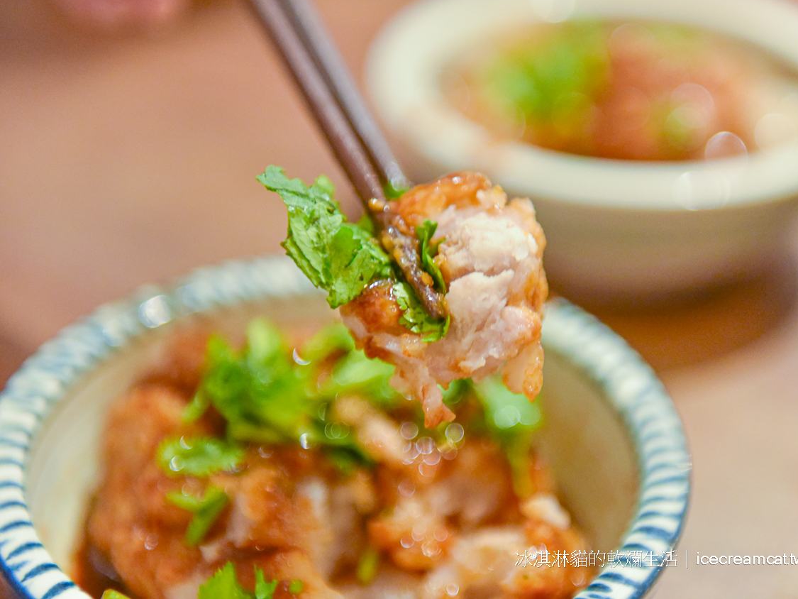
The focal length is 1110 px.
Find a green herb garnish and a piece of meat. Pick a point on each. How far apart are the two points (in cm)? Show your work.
Green herb garnish: pixel (342, 250), depth ≈ 16.1 cm
Piece of meat: pixel (471, 297), depth ≈ 16.0 cm
Gap across the image ≈ 2.0 cm
Depth gap = 16.1 − 16.0 = 0.1 cm
Straight-line distance = √(gap across the image² + depth gap²) = √(2.0² + 0.1²) = 2.0 cm
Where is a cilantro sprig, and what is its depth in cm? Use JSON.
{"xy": [292, 389], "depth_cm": 18.7}
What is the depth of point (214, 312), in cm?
21.0
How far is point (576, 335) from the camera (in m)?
0.205
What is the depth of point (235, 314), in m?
0.212
